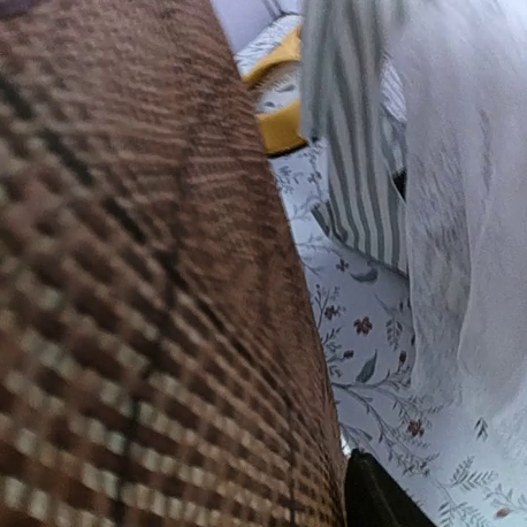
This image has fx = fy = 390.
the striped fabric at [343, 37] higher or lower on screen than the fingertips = higher
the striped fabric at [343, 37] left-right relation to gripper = right
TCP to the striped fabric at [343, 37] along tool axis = 18.2 cm
